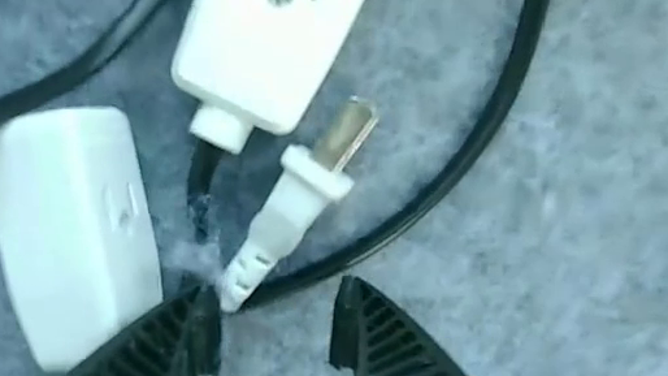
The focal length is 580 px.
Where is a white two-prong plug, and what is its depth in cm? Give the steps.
Position in the image: (311, 182)
Edges: (227, 265), (374, 111)
Span in the image = √((374 − 227)² + (265 − 111)²) = 213 px
Physical span ≈ 4.4 cm
Depth = focal length × physical span / span in the image = 580 × 4.4 / 213 = 12.0 cm
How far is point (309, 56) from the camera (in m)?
0.114
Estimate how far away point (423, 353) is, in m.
0.101
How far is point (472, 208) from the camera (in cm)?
13.3
